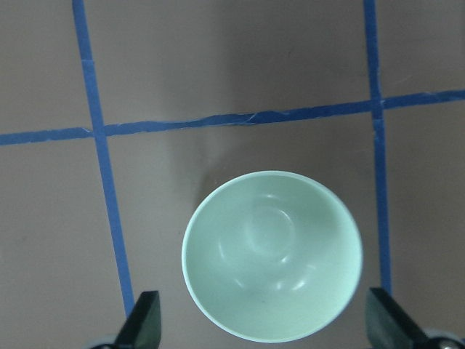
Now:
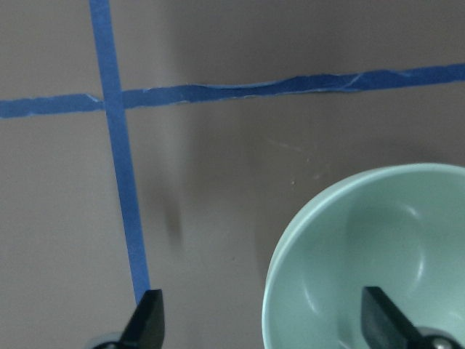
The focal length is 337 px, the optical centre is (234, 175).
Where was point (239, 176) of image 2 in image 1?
[180, 178]
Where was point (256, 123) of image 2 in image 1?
[190, 145]
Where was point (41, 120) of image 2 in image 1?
[54, 144]
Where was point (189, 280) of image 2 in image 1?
[150, 246]
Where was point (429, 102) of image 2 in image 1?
[302, 130]
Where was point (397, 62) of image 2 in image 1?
[279, 105]
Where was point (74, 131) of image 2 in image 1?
[75, 150]
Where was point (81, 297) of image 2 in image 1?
[80, 256]
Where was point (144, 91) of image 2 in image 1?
[118, 125]
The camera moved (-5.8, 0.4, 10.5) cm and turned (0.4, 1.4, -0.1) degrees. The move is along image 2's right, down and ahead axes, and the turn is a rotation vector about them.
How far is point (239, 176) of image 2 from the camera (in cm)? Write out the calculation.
Same point in image 1: (180, 178)
Lens distortion: small
With the camera's turn undone = (180, 178) rotated by (-0.4, -1.4, 0.1) degrees = (172, 180)
Shift in x = 172 - 239 = -67 px
Pixels from centre = 172 - 234 = -62 px
Depth = (focal length * move right - pixels from centre * move ahead) / shift = (337 * (-5.8) - (-62) * 10.5) / (-67) = (-1954.6 - (-651)) / (-67) = -1303.6 / (-67) = 19.5 cm
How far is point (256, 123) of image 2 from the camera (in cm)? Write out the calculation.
Same point in image 1: (190, 145)
Lens distortion: small
With the camera's turn undone = (190, 145) rotated by (-0.4, -1.4, 0.1) degrees = (182, 147)
Shift in x = 182 - 256 = -74 px
Pixels from centre = 182 - 234 = -52 px
Depth = (focal length * move right - pixels from centre * move ahead) / shift = (337 * (-5.8) - (-52) * 10.5) / (-74) = (-1954.6 - (-546)) / (-74) = -1408.6 / (-74) = 19.0 cm
